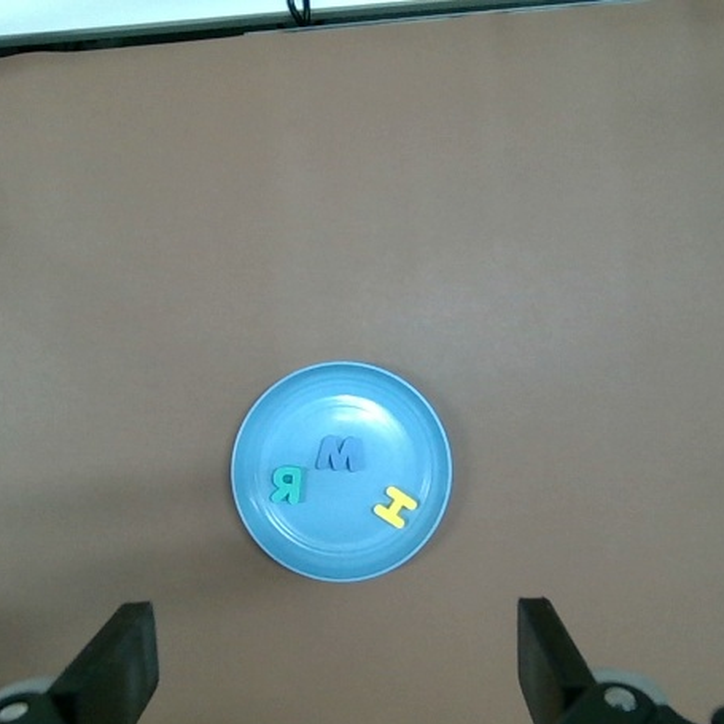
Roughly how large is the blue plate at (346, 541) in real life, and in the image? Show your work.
True size ~ 19.8 cm
Edges: (231, 471), (452, 471)
Size in the image = 452 - 231 = 221 px
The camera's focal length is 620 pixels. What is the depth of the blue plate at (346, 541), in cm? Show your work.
Distance = focal length * true size / size in the image = 620 * 19.8 / 221 = 55.5 cm
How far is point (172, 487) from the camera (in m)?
0.570
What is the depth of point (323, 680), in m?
0.573
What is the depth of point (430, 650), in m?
0.576
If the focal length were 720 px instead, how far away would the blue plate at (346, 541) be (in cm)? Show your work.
Distance = focal length * true size / size in the image = 720 * 19.8 / 221 = 64.5 cm
